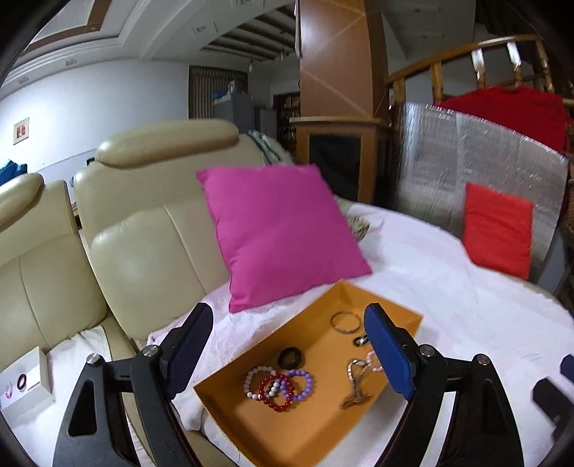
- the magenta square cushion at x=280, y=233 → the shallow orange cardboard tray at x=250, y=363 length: 27.5 cm
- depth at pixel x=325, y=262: 52.4 cm
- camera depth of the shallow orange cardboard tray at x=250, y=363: 33.1 cm
